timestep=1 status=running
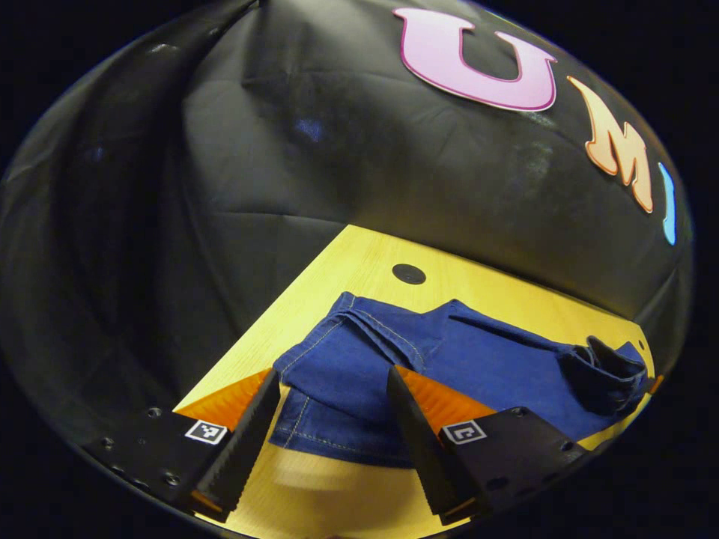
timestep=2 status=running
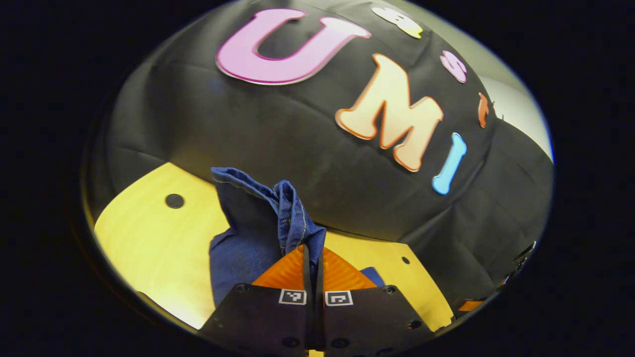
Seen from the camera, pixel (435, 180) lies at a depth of 467 mm.
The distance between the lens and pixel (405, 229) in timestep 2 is 556 mm.
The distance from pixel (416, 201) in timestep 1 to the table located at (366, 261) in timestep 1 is 159 mm.
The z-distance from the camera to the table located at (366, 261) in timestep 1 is 362 mm.
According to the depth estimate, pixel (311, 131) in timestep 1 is 361 mm from the camera.
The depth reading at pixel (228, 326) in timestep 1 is 582 mm.
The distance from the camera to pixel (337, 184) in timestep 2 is 419 mm.
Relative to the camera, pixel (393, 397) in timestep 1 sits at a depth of 127 mm.
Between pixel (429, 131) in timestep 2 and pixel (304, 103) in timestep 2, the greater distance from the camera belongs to pixel (429, 131) in timestep 2.
